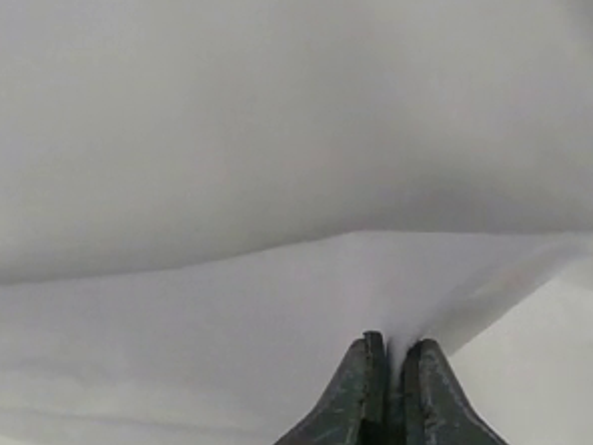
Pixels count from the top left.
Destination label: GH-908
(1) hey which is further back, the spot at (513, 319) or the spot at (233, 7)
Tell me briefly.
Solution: The farther one is the spot at (233, 7).
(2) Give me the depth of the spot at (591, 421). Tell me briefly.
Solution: 23.0 centimetres, roughly.
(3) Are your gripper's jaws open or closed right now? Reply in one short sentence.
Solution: My gripper's jaws are nearly closed, with only a narrow gap between the tips.
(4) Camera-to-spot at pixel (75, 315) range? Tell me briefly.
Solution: The spot at pixel (75, 315) sits about 27.9 centimetres away.
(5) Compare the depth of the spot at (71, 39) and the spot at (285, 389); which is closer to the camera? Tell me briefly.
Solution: The spot at (285, 389), it seems.
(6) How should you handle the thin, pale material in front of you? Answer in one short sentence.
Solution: Move it slowly and gently so it doesn't tear or get more creased.
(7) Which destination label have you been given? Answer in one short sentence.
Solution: The destination label is GH-908.
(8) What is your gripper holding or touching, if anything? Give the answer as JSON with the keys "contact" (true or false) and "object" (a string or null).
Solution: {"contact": true, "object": "thin white sheet-like material"}
